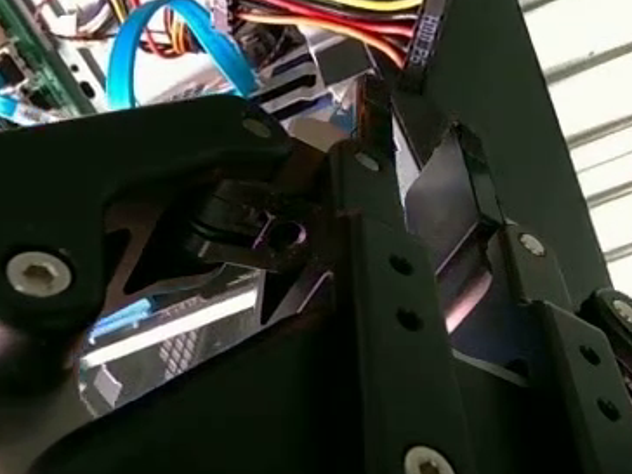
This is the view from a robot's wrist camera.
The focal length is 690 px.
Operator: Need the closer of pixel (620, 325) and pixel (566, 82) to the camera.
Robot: I'd say pixel (620, 325).
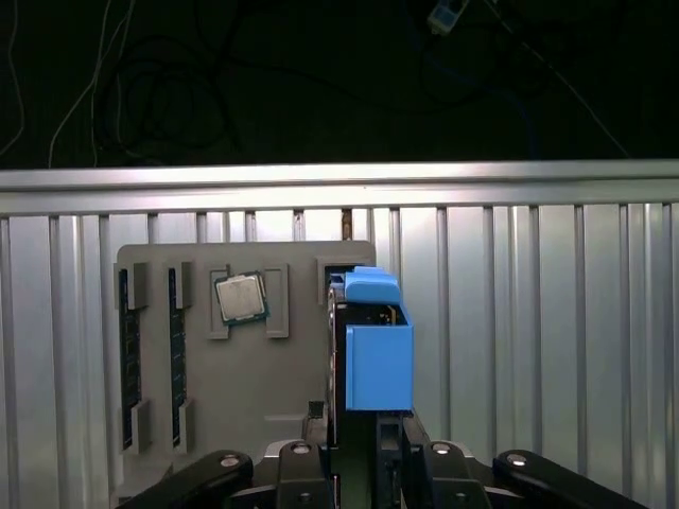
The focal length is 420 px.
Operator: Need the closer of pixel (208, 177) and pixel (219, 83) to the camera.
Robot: I'd say pixel (208, 177).
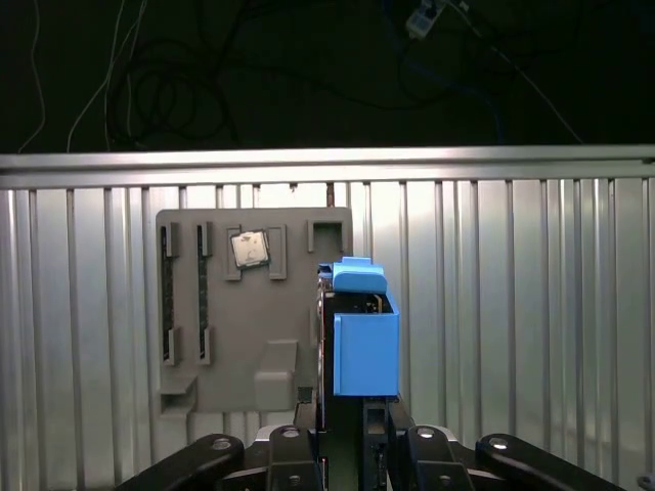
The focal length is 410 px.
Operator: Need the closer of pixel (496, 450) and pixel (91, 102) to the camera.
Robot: I'd say pixel (496, 450).
